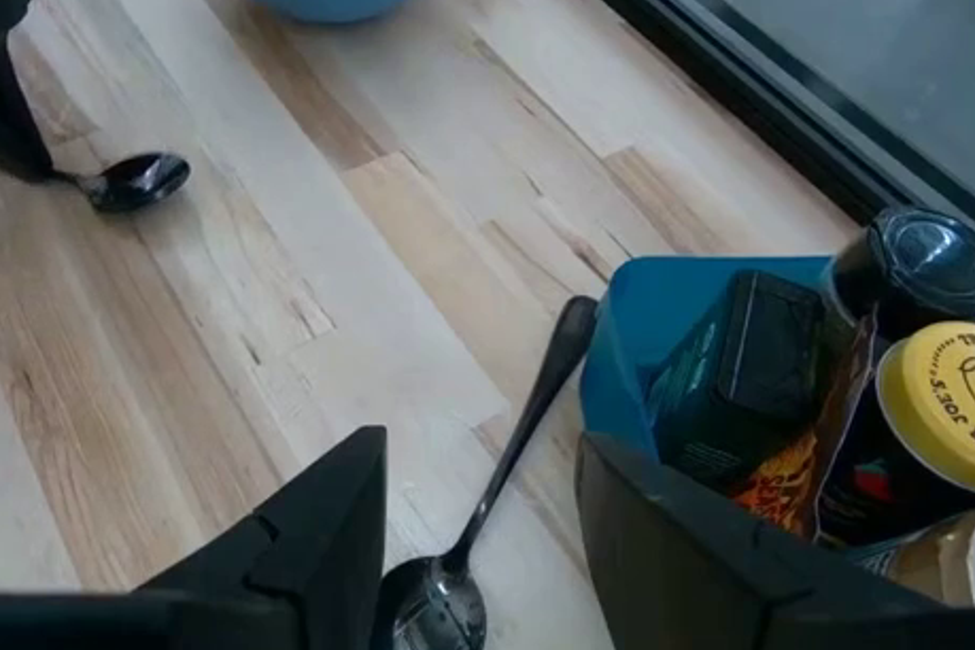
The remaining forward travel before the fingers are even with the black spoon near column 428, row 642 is 0.078 meters.
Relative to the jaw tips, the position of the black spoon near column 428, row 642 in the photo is lower.
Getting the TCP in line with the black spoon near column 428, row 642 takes 0.008 meters left and 0.112 meters down.
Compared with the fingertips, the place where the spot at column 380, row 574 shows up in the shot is lower.
